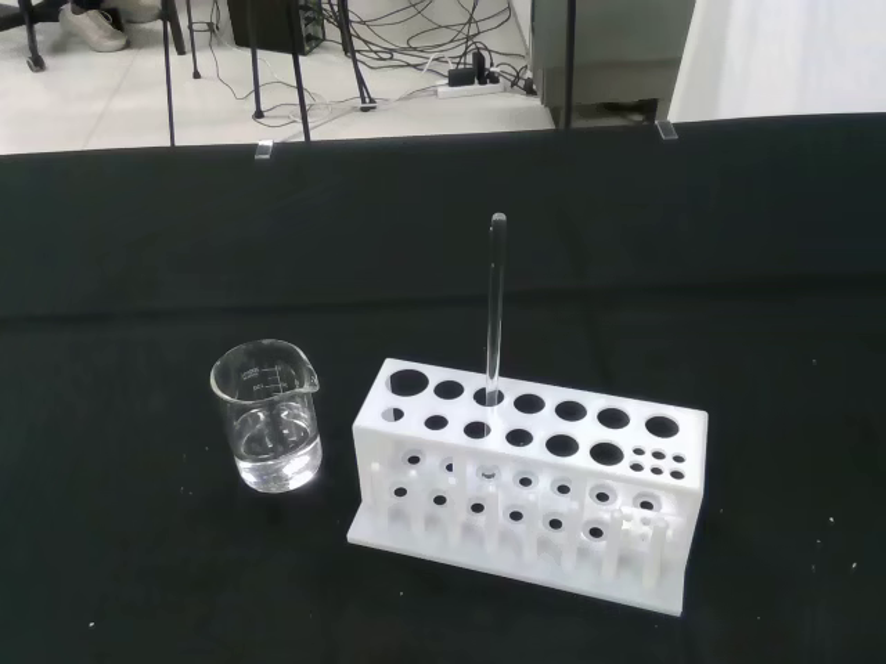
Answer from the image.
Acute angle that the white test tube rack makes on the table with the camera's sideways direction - 17°
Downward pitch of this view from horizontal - 41°
